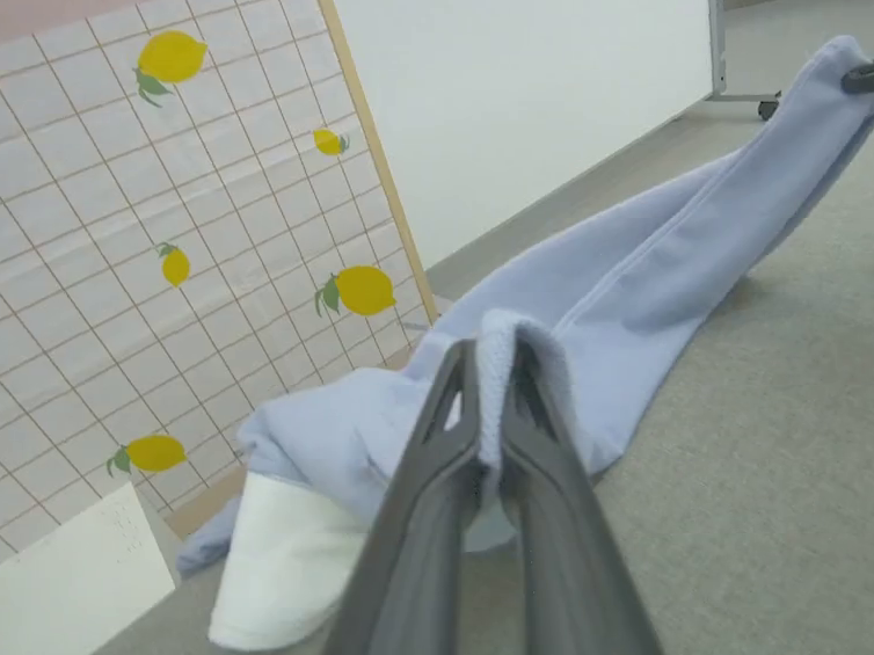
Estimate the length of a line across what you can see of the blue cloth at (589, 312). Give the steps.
True size ≈ 10.7 cm
Edge pixels: (544, 241), (647, 402)
Size in pixels = √((647 − 544)² + (402 − 241)²) = 191 px
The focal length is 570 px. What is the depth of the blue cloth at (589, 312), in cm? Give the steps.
Distance = focal length × true size / size in pixels = 570 × 10.7 / 191 = 31.9 cm
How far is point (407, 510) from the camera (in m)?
0.071
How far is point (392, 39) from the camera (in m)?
0.912
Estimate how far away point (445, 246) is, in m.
1.105
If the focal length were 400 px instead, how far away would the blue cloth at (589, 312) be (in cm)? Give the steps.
Distance = focal length × true size / size in pixels = 400 × 10.7 / 191 = 22.4 cm
